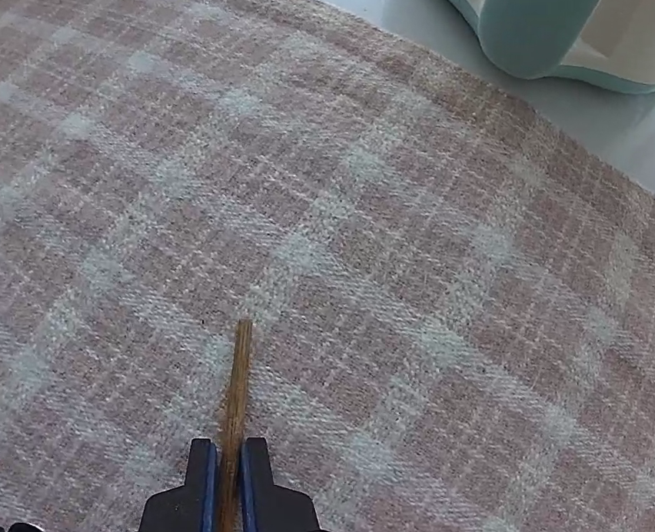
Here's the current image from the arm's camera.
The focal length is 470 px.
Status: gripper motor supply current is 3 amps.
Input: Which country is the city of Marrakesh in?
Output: Morocco
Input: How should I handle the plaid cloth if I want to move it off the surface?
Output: Clear anything resting on it first, then lift it gently by its edges.
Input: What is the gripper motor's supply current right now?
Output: The gripper motor's supply current is 3 amps.
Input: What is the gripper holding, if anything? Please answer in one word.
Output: Stick
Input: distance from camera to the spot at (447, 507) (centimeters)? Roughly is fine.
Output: 12 centimetres, roughly.
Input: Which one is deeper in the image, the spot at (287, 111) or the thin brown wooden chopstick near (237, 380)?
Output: the spot at (287, 111)
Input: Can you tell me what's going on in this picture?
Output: A gripper with dark jaws holds a thin brown wooden stick over a pink and white plaid cloth, with part of a teal and cream object at the top right.
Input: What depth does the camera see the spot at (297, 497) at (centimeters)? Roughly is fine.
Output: About 9 centimetres.
